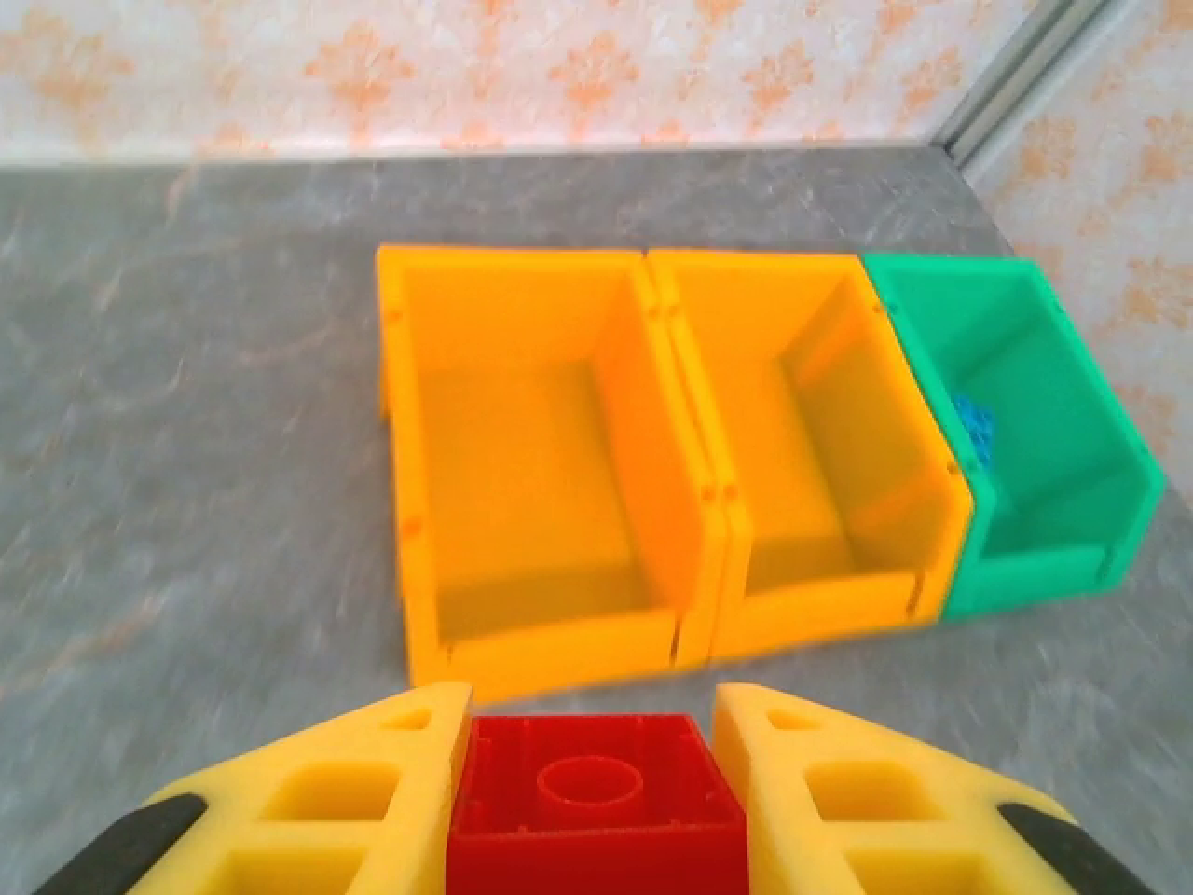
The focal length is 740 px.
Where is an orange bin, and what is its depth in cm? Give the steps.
Pixel: (843, 493)
Edges: (789, 255), (851, 633)
Size in pixels = √((851 - 789)² + (633 - 255)²) = 383 px
Real size ≈ 18.2 cm
Distance = focal length × real size / size in pixels = 740 × 18.2 / 383 = 35.2 cm
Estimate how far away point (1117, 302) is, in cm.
54.1
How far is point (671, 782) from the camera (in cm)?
7.7
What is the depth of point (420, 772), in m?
0.068
